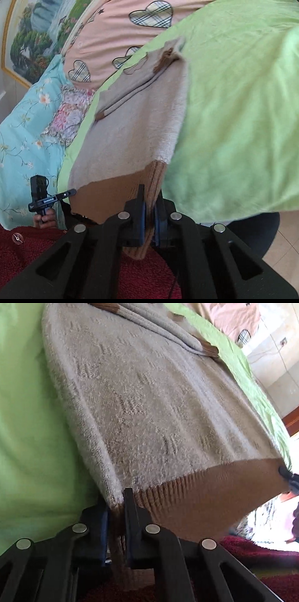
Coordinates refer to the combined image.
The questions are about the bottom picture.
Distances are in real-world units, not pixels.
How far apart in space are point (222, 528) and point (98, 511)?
0.431 feet

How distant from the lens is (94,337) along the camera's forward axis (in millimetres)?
169

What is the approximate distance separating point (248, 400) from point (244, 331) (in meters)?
0.714

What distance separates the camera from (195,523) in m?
0.148

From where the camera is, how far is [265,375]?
1.559 metres

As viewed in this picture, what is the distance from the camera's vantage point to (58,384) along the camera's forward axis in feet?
0.358

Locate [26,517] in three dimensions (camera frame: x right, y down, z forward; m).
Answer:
(-0.064, 0.036, 0.077)

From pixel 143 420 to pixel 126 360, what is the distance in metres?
0.080

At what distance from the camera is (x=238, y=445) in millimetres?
258

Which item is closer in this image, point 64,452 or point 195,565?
point 195,565

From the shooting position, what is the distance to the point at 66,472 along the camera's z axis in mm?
101

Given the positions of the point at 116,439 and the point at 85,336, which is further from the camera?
the point at 85,336

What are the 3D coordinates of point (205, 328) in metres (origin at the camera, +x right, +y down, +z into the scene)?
(0.283, -0.546, 0.657)

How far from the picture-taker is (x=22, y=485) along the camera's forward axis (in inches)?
3.13

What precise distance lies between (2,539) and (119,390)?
5.68 inches

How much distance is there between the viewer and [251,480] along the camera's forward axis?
225 millimetres

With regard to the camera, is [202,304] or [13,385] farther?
[202,304]
